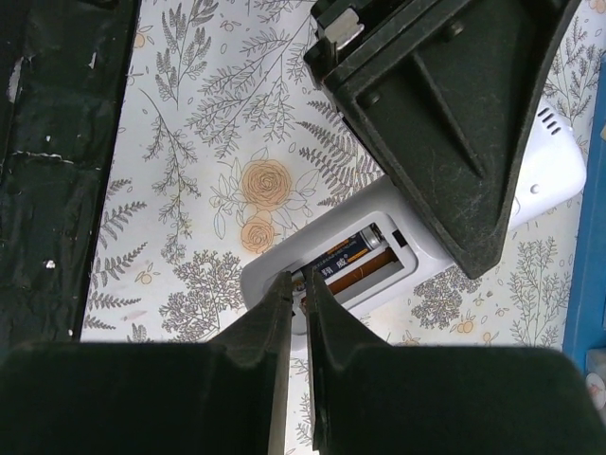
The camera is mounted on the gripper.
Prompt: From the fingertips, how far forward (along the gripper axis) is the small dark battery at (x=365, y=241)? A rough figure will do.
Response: 0.01 m

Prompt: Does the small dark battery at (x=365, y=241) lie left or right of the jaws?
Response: right

